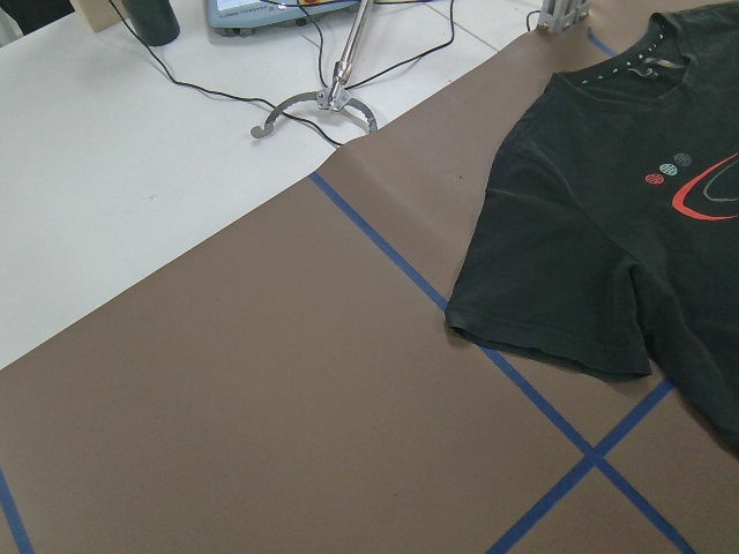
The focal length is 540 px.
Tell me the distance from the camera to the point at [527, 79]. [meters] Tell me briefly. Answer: Roughly 0.657 m from the viewpoint.
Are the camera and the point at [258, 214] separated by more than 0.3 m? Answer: yes
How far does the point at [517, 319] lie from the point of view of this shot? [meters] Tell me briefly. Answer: 0.495 m.
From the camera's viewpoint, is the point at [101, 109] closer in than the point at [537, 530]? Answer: no
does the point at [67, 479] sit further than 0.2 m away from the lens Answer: yes
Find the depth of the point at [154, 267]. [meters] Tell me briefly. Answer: The point at [154, 267] sits about 0.678 m away.
